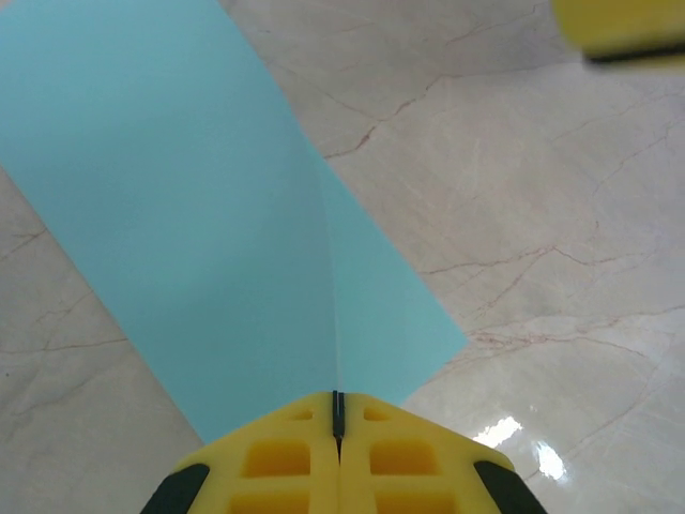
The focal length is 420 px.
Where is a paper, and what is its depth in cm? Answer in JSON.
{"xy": [155, 147], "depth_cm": 15.7}
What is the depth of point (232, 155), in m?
0.160
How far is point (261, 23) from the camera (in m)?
0.172
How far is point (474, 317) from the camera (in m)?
0.162
